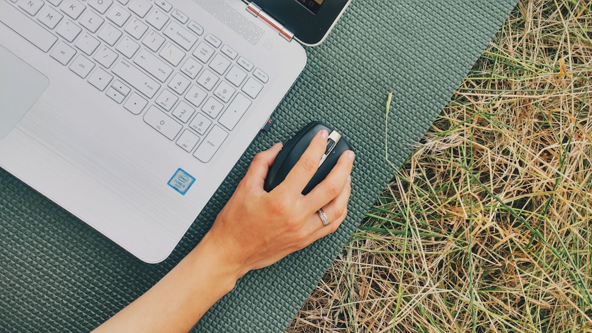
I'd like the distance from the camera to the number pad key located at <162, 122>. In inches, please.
14.5
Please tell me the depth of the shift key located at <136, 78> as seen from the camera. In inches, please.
14.4
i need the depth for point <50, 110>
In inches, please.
14.1
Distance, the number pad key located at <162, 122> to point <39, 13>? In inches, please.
4.5
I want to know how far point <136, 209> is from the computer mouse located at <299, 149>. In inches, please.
5.2
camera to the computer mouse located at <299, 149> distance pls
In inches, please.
15.8
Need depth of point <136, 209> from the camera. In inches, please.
14.5
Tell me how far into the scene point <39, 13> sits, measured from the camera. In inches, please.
13.9
